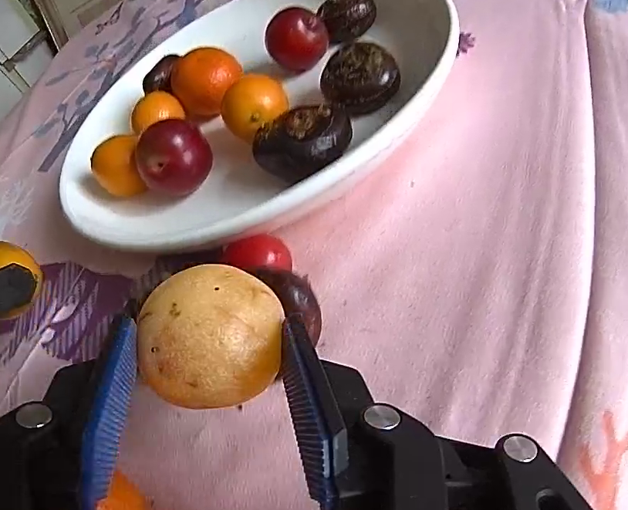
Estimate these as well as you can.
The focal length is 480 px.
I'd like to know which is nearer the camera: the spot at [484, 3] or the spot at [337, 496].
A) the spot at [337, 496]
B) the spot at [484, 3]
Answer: A
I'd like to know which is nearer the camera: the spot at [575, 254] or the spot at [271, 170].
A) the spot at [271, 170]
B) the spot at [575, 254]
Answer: B
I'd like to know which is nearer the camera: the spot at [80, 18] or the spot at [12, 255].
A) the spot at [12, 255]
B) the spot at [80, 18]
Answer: A
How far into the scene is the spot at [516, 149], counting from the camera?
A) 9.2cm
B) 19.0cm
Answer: B
